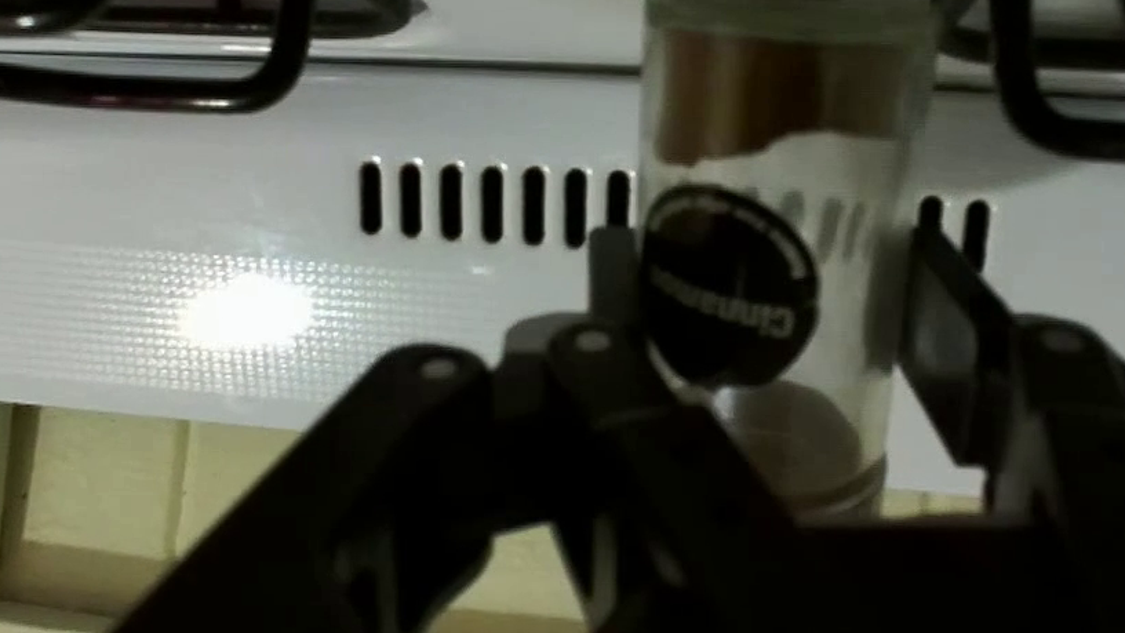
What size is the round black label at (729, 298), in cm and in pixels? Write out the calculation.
True span ~ 2.8 cm
Edge pixels: (729, 191), (729, 384)
Apparent span = 384 - 191 = 193 px
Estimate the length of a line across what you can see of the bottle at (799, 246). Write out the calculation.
True span ~ 3.8 cm
Edge pixels: (641, 236), (905, 254)
Apparent span = sqrt((905 - 641)**2 + (254 - 236)**2) = 265 px
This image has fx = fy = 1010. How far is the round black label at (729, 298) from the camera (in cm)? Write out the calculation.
Distance = focal length * true span / apparent span = 1010 * 2.8 / 193 = 14.7 cm
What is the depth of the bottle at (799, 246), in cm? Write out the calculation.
Distance = focal length * true span / apparent span = 1010 * 3.8 / 265 = 14.5 cm
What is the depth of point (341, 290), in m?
0.271
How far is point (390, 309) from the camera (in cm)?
27.0
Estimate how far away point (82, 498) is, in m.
0.353
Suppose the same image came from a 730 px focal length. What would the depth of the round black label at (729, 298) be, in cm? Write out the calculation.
Distance = focal length * true span / apparent span = 730 * 2.8 / 193 = 10.6 cm
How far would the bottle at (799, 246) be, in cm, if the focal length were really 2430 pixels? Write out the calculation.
Distance = focal length * true span / apparent span = 2430 * 3.8 / 265 = 34.8 cm
